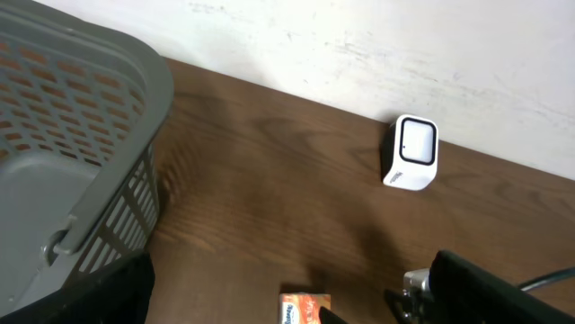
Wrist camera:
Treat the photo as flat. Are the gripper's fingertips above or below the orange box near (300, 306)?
above
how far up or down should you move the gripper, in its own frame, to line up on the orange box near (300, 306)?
down 28.6 centimetres
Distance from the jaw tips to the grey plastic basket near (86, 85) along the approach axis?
approx. 24.5 centimetres
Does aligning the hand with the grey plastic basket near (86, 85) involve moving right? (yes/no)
no
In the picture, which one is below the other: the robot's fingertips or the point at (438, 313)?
the point at (438, 313)
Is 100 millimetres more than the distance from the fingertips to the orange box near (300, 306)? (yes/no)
no
